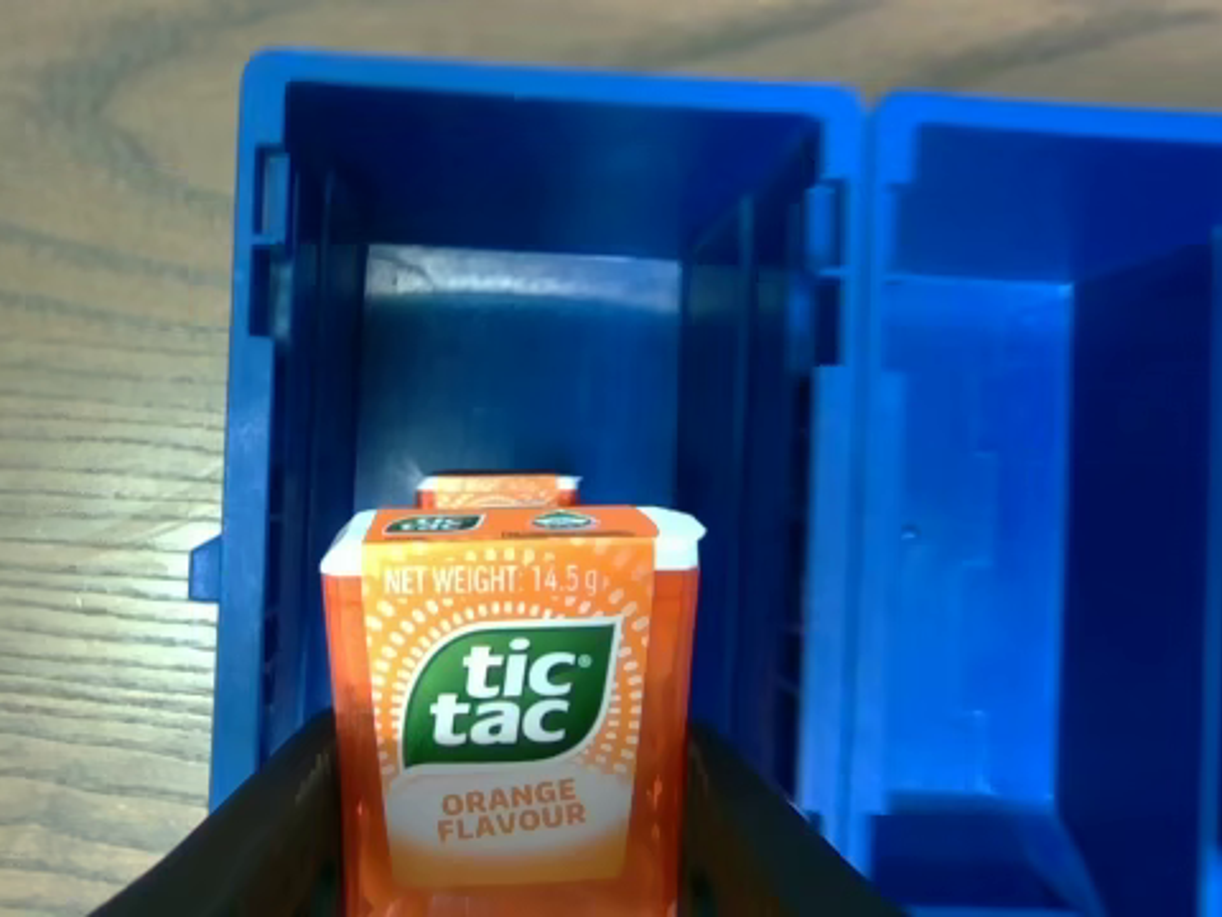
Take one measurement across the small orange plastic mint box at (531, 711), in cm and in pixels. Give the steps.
Real span ≈ 3.5 cm
Endpoints: (337, 711), (686, 711)
Span in pixels = 686 - 337 = 349 px
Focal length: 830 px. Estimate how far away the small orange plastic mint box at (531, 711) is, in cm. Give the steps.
Depth = focal length * real span / span in pixels = 830 * 3.5 / 349 = 8.3 cm
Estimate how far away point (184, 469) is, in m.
0.21
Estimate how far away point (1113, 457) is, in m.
0.20
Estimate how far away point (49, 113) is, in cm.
21.3
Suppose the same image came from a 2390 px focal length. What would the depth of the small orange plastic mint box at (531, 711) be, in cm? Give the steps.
Depth = focal length * real span / span in pixels = 2390 * 3.5 / 349 = 24.0 cm
